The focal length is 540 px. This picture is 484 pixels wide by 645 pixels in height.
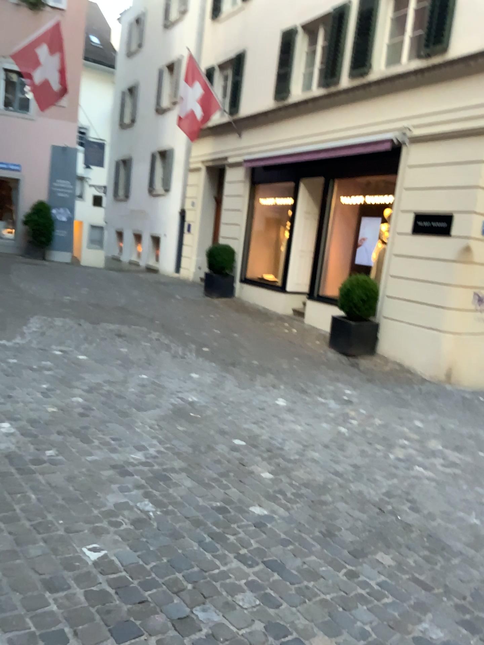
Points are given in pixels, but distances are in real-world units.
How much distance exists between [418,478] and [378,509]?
32.9 inches

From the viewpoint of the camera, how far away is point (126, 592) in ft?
6.63

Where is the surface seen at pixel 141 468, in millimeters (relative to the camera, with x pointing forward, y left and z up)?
(3164, 585, -898)

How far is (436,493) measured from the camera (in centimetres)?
375

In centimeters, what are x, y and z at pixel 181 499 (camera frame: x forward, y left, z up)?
(288, 32, -98)

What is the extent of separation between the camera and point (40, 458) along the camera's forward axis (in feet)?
9.86

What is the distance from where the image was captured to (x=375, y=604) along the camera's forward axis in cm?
228

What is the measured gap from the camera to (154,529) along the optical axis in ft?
8.21

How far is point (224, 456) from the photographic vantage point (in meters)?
3.68

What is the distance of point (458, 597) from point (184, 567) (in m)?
1.28

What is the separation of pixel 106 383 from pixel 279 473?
1.97m

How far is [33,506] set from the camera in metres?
2.48

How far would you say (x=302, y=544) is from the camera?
8.68 feet

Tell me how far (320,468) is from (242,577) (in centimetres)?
162

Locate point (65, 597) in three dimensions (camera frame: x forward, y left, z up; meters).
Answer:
(1.94, 0.63, -1.01)

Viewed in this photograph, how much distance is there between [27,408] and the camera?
3.78 meters
